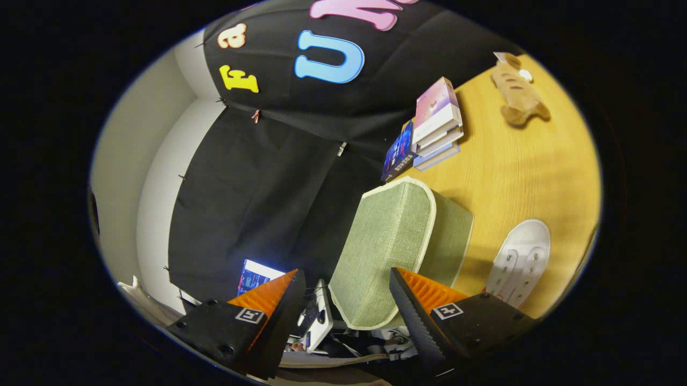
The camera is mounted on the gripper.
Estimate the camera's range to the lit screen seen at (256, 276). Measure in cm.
That's 90.9 centimeters.
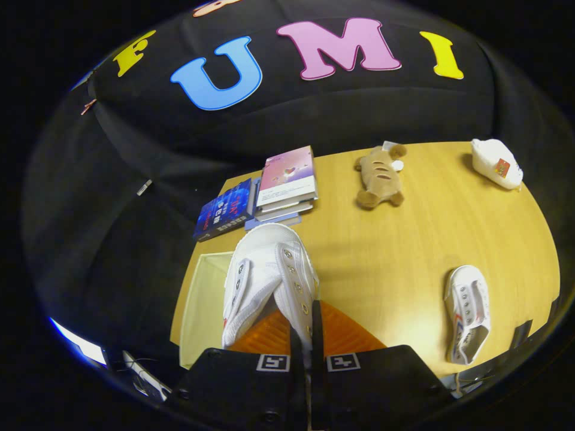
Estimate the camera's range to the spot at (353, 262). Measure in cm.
That's 39.8 centimeters.
